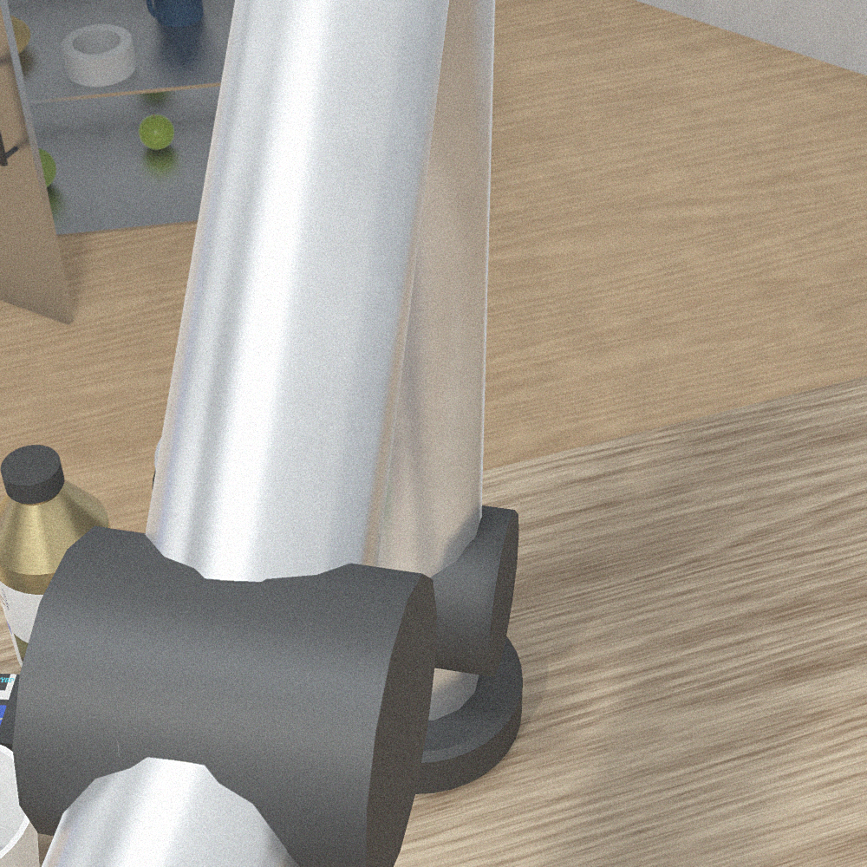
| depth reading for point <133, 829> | 40.9 cm |
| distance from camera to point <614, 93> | 311.2 cm |
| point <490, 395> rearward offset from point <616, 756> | 160.2 cm |
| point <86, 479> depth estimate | 238.6 cm |
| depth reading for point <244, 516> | 43.8 cm |
